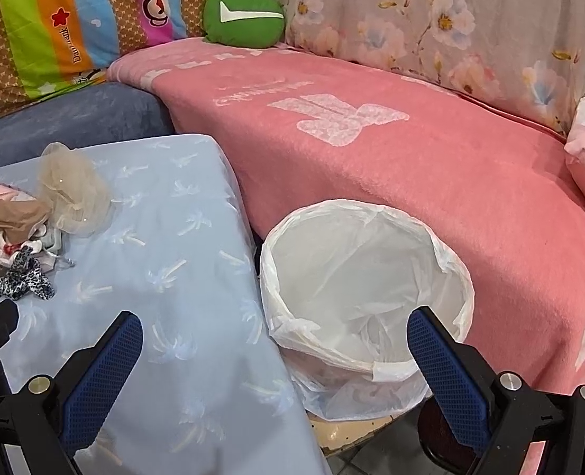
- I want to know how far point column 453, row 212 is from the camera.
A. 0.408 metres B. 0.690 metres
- A.
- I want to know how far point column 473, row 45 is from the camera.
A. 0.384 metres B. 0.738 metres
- B.
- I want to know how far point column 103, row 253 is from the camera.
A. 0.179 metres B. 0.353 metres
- B.
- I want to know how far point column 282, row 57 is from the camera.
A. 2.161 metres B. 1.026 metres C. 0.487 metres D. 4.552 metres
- B.
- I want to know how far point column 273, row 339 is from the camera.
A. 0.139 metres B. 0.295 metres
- B.
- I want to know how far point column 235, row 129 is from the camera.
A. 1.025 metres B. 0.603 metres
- B.
